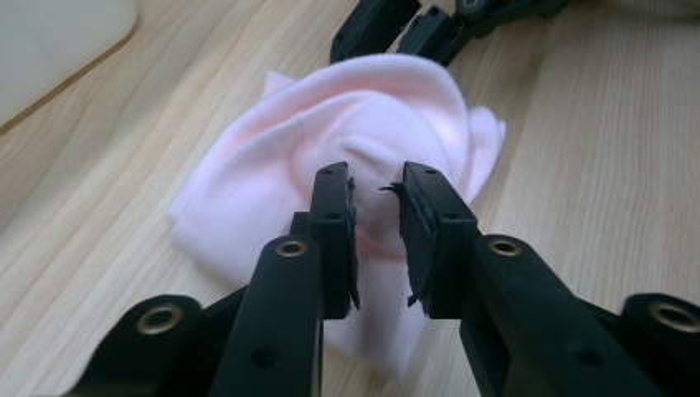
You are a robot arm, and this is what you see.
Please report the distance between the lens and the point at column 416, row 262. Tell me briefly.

About 8.4 centimetres.

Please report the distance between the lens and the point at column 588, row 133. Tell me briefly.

About 15.8 centimetres.

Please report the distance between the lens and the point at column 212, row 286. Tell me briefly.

About 11.5 centimetres.

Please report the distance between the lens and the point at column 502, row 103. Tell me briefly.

About 16.5 centimetres.

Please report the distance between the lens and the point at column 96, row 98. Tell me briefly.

About 15.6 centimetres.

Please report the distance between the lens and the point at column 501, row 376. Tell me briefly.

About 6.1 centimetres.

